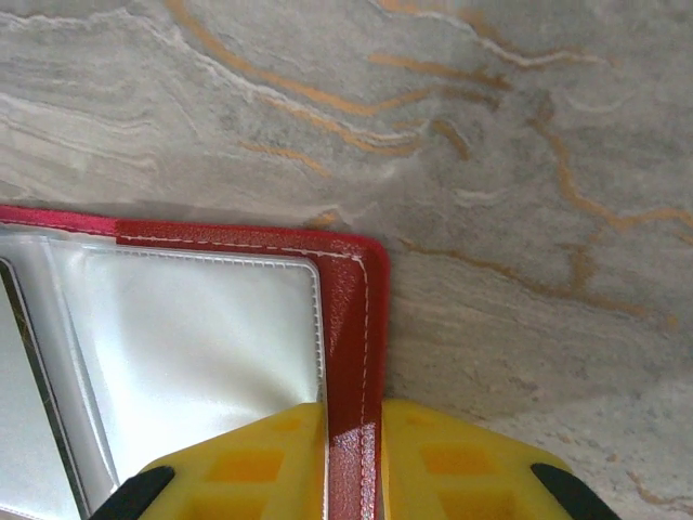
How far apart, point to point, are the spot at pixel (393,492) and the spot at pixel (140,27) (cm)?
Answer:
Approximately 9.2 centimetres.
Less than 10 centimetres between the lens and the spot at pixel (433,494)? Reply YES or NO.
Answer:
YES
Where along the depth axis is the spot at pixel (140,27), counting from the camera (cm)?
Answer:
I'd estimate 7.7 centimetres.
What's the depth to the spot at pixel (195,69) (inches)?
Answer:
The spot at pixel (195,69) sits about 3.0 inches away.
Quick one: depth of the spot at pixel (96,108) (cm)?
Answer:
8.5 centimetres or so.
